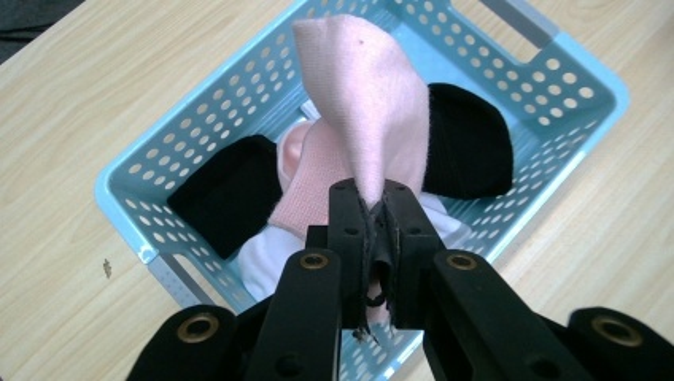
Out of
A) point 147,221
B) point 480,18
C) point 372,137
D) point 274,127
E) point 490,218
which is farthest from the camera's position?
point 480,18

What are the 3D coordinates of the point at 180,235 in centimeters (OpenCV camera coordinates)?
(-11.5, 3.3, 25.2)

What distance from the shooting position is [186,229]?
27.2 centimetres

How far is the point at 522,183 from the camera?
25.7cm

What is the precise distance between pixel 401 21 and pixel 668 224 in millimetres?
295

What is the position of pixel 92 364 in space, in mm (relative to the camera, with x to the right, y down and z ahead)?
(-195, 139, 274)

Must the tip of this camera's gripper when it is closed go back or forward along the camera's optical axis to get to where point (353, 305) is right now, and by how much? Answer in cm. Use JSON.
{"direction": "back", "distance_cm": 3.2}

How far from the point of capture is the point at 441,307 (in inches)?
2.71

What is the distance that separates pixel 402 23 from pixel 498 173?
16.9cm

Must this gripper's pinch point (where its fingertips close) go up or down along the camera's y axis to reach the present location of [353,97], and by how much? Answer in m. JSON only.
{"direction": "up", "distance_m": 0.038}

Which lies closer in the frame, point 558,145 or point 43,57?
point 558,145

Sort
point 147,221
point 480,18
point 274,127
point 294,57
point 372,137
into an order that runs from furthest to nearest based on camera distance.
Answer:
point 480,18 > point 274,127 > point 294,57 > point 147,221 > point 372,137

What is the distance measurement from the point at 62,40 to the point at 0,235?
18.7 cm

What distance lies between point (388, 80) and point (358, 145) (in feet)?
0.083

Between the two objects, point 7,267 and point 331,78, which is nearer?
point 331,78

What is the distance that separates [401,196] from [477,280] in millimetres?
46

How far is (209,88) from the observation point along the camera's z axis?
22.9 centimetres

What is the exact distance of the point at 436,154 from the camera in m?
0.259

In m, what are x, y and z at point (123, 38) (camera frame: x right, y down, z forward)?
(-0.204, -0.145, 0.326)

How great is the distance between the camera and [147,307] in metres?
0.281

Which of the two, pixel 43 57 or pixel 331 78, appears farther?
pixel 43 57

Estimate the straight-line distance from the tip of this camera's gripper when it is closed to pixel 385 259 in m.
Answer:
0.028

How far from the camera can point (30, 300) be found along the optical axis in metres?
0.283

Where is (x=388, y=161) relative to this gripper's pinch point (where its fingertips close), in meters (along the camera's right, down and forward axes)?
(0.010, -0.019, 0.019)

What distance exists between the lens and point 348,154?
12.5 centimetres

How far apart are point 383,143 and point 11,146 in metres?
0.360

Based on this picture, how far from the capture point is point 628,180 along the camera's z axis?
30.2 cm
